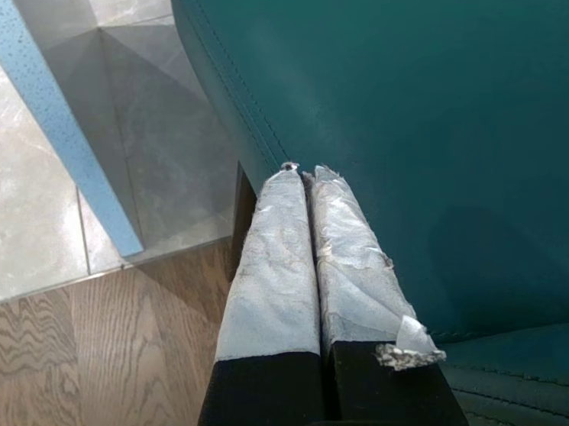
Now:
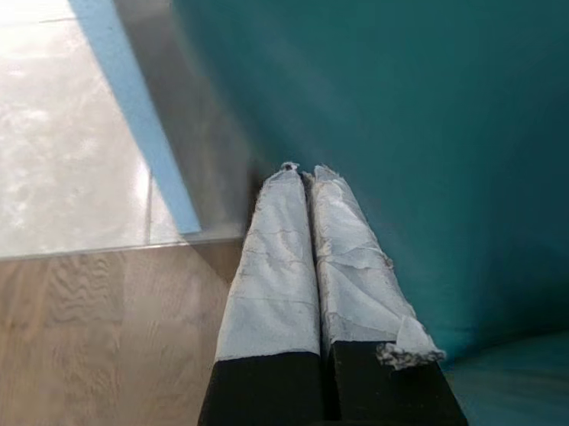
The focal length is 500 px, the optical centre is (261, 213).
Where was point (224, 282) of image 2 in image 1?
[177, 297]
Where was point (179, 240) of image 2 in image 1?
[123, 263]
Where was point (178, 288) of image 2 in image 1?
[130, 312]
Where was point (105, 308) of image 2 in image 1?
[55, 348]
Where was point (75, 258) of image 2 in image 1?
[14, 304]
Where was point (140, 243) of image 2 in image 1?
[81, 274]
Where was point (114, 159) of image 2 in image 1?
[36, 195]
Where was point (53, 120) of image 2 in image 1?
out of view
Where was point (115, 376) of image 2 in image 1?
[80, 417]
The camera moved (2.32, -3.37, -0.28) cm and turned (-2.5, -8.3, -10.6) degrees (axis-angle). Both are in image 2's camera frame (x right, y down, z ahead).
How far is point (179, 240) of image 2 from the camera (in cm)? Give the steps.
In image 1: (123, 263)
Lens distortion: small
With the camera's turn undone = (123, 263) rotated by (2.5, 8.3, 10.6) degrees = (194, 221)
Shift in y = 221 - 240 = -19 px
Pixels from centre = 221 - 213 = 8 px
Depth = (focal length * move down - pixels from centre * move ahead) / shift = (500 * (-3.37) - 8 * (-0.28)) / (-19) = (-1685 - (-2.24)) / (-19) = -1682.76 / (-19) = 88.6 cm
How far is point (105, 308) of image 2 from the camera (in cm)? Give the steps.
In image 1: (55, 348)
Lens distortion: small
With the camera's turn undone = (55, 348) rotated by (2.5, 8.3, 10.6) degrees = (119, 288)
Shift in y = 288 - 308 = -20 px
Pixels from centre = 288 - 213 = 75 px
Depth = (focal length * move down - pixels from centre * move ahead) / shift = (500 * (-3.37) - 75 * (-0.28)) / (-20) = (-1685 - (-21)) / (-20) = -1664 / (-20) = 83.2 cm
